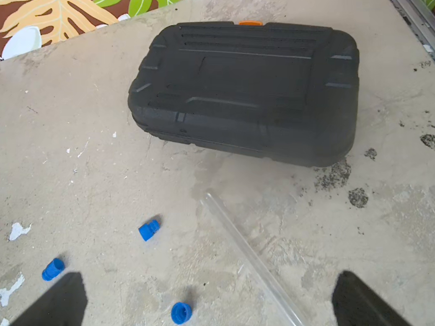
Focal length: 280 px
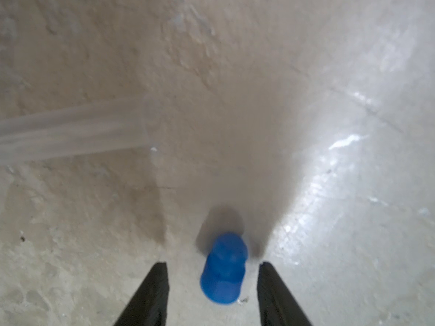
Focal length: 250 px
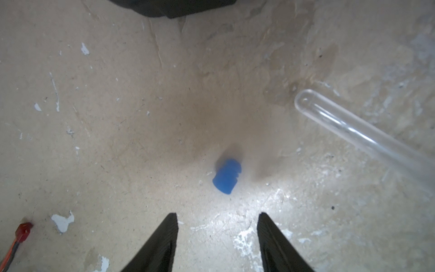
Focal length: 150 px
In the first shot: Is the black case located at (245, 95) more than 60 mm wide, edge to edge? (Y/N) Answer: Y
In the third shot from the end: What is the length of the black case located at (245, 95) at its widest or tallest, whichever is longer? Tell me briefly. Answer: Somewhere around 240 mm.
